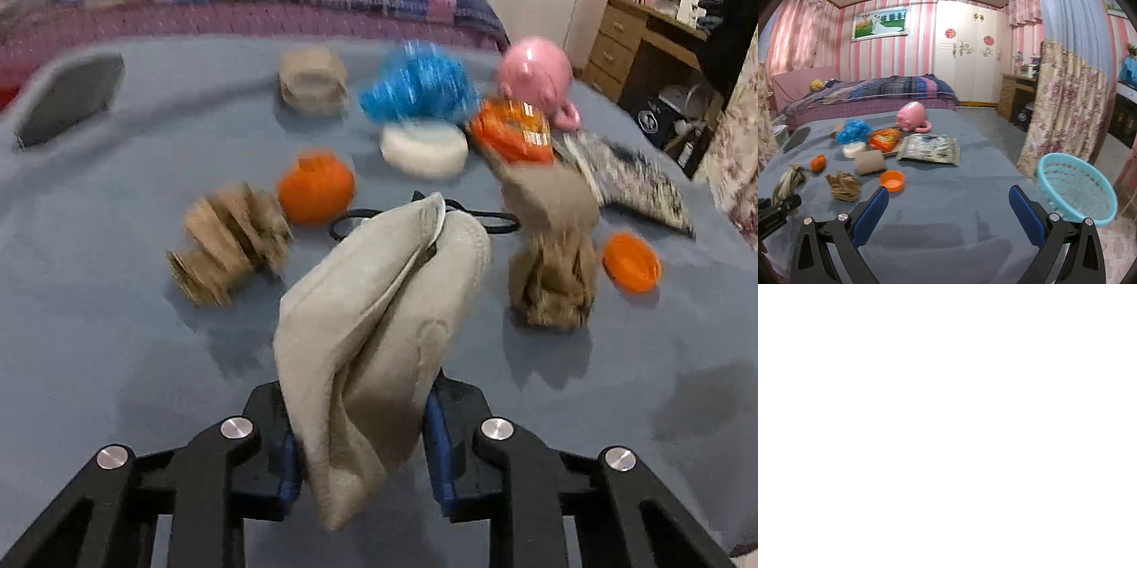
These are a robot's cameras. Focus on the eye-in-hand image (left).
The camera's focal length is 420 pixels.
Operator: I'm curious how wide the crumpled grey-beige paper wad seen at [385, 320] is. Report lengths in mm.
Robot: About 37 mm, judging by the image.
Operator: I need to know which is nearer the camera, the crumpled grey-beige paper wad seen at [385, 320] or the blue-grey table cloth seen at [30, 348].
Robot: The crumpled grey-beige paper wad is closest.
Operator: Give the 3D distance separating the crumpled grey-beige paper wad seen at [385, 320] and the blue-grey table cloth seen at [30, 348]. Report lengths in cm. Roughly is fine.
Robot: It comes to 15 cm.
